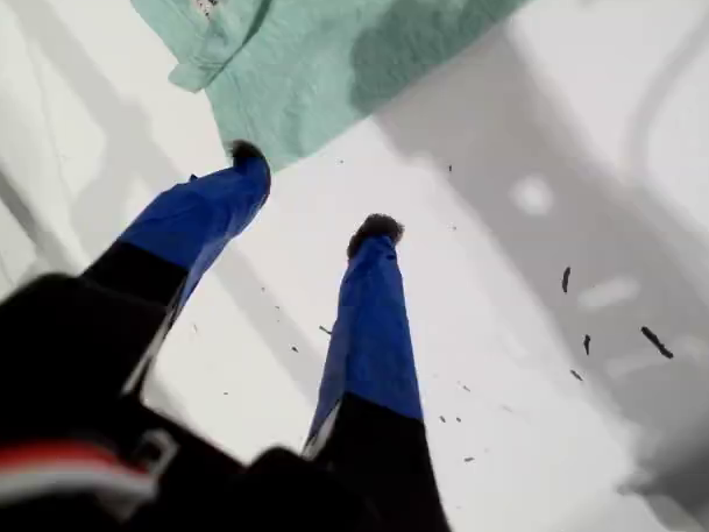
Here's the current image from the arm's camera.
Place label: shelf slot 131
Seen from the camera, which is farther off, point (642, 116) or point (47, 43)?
Point (47, 43) is deeper.
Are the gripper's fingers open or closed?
Open
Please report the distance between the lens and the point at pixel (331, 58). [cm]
24 cm, roughly.
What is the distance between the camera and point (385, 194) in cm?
Its depth is about 26 cm.
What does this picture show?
A gripper with two taped fingers is over a white surface scattered with small dark bits, with a piece of fabric near the top.
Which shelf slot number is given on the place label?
The place label gives shelf slot 131.
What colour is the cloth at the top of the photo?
Pale green
